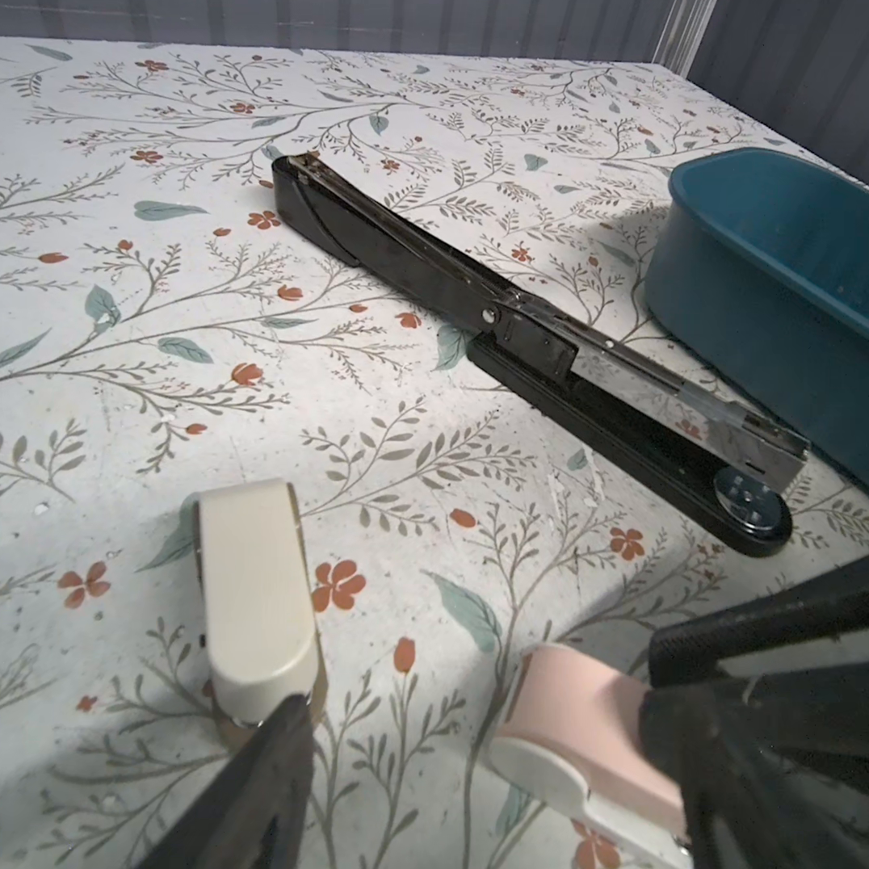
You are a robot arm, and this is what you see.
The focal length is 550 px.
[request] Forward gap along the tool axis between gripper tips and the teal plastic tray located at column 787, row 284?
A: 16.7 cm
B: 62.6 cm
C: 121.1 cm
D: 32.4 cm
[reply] A
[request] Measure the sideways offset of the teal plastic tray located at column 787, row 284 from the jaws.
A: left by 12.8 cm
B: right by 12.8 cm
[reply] B
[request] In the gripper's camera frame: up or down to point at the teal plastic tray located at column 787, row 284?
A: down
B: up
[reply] B
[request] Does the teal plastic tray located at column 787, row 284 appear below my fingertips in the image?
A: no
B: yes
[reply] A
